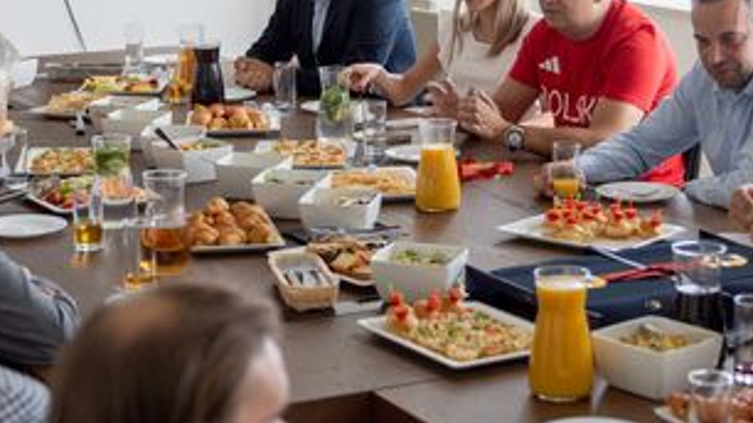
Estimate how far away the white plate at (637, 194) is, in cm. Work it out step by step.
Edge pixels: (594, 192), (681, 192)
Real span ~ 18.9 cm
Apparent span = 681 - 594 = 87 px
Focal length ~ 1770 px
Depth = focal length * real span / apparent span = 1770 * 18.9 / 87 = 384.5 cm
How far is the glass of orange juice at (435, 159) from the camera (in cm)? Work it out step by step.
Edge pixels: (438, 118), (438, 212)
Real span ~ 20.0 cm
Apparent span = 212 - 118 = 94 px
Depth = focal length * real span / apparent span = 1770 * 20.0 / 94 = 376.6 cm
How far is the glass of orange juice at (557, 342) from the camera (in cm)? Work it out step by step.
Edge pixels: (562, 265), (561, 403)
Real span ~ 19.6 cm
Apparent span = sqrt((562 - 561)**2 + (403 - 265)**2) = 138 px
Depth = focal length * real span / apparent span = 1770 * 19.6 / 138 = 251.4 cm
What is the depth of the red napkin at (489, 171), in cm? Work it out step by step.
Edge pixels: (458, 170), (514, 170)
Real span ~ 13.0 cm
Apparent span = 514 - 458 = 56 px
Depth = focal length * real span / apparent span = 1770 * 13.0 / 56 = 410.9 cm
